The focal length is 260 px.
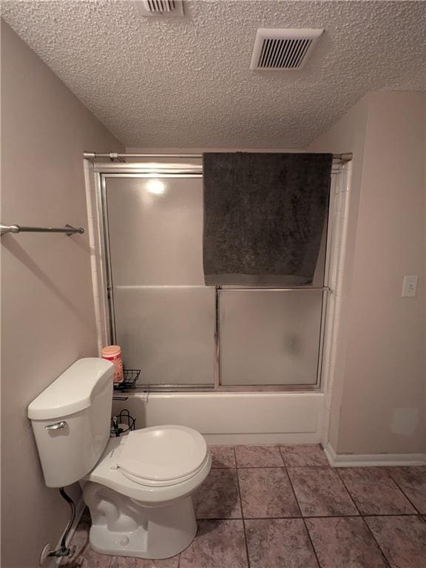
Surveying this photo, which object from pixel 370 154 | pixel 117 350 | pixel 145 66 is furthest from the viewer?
pixel 117 350

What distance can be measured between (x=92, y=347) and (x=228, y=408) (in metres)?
0.94

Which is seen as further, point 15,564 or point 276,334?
point 276,334

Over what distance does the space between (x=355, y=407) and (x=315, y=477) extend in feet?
1.55

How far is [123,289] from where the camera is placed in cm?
164

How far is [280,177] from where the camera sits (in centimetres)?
140

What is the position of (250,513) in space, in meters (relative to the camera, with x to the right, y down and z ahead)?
(0.19, 1.16, 1.32)

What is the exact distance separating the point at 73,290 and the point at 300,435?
1690 millimetres

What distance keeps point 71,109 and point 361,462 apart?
8.32 ft

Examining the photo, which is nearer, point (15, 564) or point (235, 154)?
point (15, 564)

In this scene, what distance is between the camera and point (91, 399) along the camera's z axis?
41.1 inches

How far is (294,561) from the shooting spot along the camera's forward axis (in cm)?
112

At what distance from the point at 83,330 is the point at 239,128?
5.03 ft

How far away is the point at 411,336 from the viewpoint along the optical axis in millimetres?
1455

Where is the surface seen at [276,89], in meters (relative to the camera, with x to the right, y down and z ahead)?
(0.29, -0.91, 1.21)

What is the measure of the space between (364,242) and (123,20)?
136 centimetres

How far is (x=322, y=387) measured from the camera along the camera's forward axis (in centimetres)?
173

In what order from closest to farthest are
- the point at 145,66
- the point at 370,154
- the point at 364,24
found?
the point at 364,24 < the point at 145,66 < the point at 370,154

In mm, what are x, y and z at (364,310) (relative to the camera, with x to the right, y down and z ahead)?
(836, 144, 1436)

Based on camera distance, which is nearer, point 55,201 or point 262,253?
point 55,201

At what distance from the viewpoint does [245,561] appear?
3.67 ft

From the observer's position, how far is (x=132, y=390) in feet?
5.64

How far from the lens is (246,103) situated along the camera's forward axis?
53.1 inches
